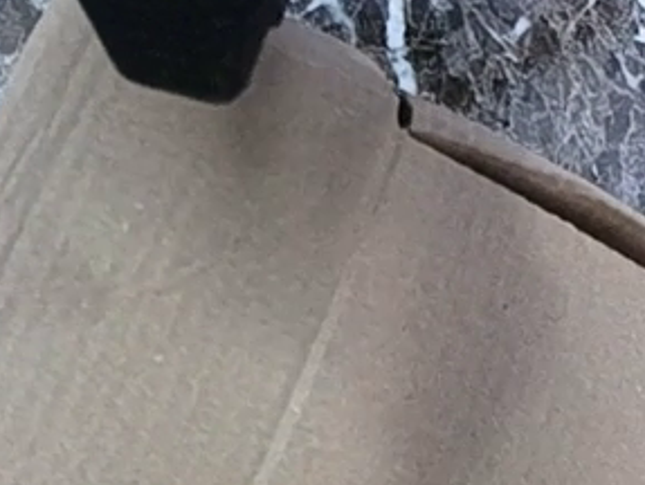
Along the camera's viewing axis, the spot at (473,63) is 8.1 in out.
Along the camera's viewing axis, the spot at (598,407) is 5.1 in out.
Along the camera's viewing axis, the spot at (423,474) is 4.7 in out.
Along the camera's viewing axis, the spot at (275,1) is 2.8 in out.
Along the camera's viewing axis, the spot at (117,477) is 4.2 in out.
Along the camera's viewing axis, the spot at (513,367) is 5.0 in out.
